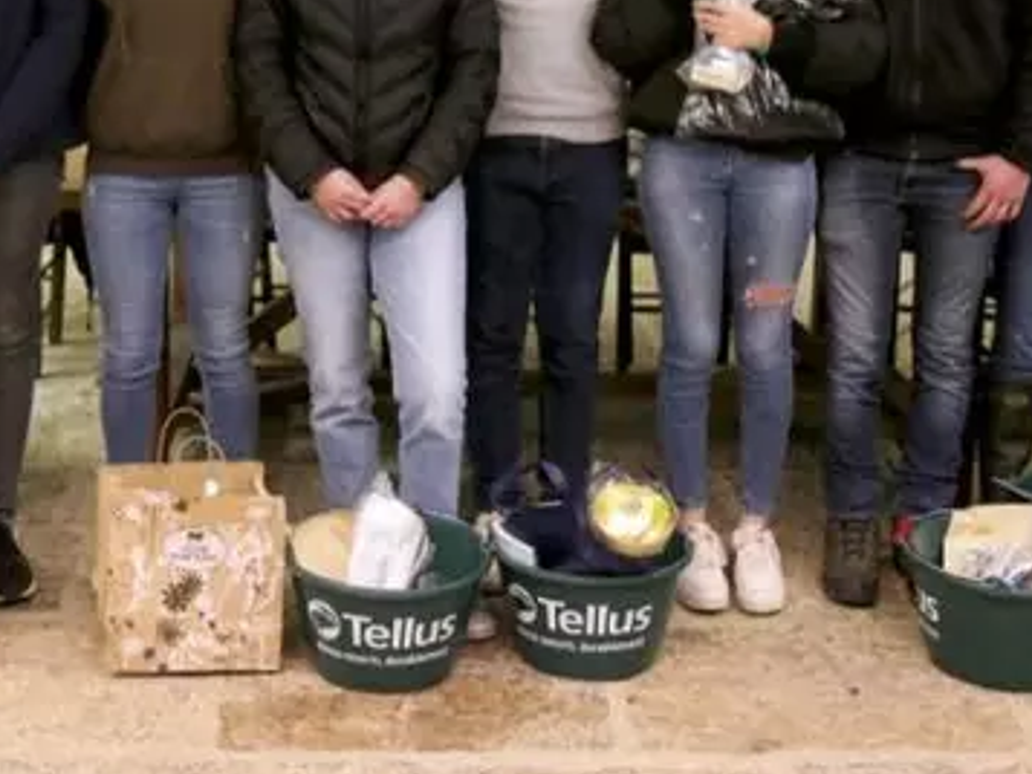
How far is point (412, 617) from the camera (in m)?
3.139
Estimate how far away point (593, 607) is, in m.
3.211
